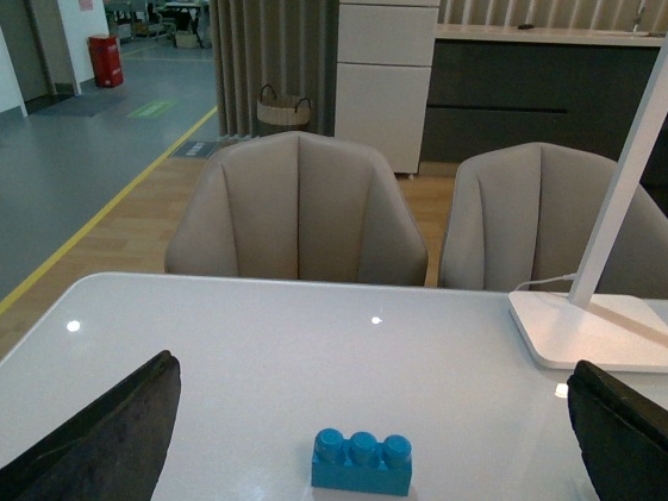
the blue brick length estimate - 9.2 centimeters.
